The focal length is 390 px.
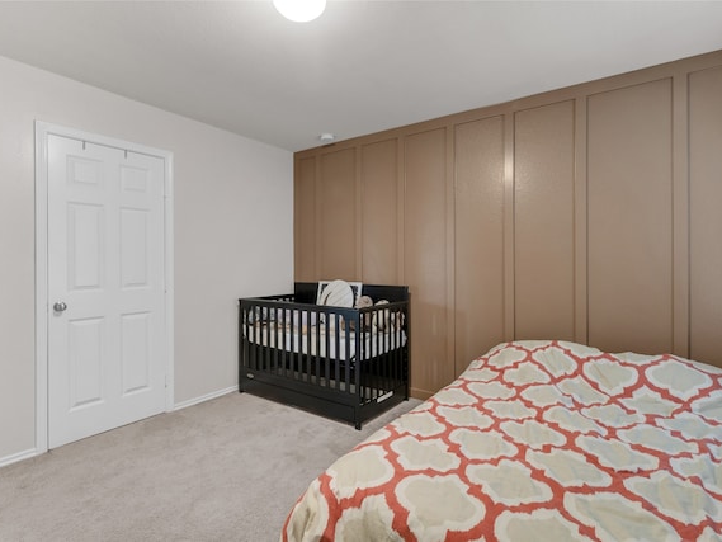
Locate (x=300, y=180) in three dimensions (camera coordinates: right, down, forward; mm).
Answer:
(-653, -961, 4116)

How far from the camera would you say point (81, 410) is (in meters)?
2.52

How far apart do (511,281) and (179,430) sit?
103 inches

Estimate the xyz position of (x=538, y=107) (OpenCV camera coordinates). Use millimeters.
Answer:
(1252, -1158, 2792)

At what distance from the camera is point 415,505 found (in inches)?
44.8

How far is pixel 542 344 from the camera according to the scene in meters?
2.43

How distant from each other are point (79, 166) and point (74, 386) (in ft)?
4.75

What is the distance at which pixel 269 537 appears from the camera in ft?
5.45

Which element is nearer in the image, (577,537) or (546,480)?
(577,537)

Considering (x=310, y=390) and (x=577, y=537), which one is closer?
(x=577, y=537)

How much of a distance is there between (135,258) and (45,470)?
1400mm

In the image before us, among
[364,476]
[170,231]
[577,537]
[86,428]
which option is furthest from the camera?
[170,231]

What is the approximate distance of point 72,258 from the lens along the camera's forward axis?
2487mm

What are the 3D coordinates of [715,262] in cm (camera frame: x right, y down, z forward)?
(201, -5, 228)

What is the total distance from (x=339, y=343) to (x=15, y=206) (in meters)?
2.20

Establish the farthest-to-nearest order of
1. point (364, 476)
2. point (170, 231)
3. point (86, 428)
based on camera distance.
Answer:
point (170, 231)
point (86, 428)
point (364, 476)

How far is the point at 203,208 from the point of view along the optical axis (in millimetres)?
3261

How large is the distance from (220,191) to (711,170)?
11.3 feet

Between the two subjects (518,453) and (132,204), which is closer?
(518,453)

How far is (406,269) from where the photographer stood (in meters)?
3.41

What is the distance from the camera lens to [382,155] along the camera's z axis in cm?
354

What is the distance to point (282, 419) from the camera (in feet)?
9.52

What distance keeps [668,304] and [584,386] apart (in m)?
0.81
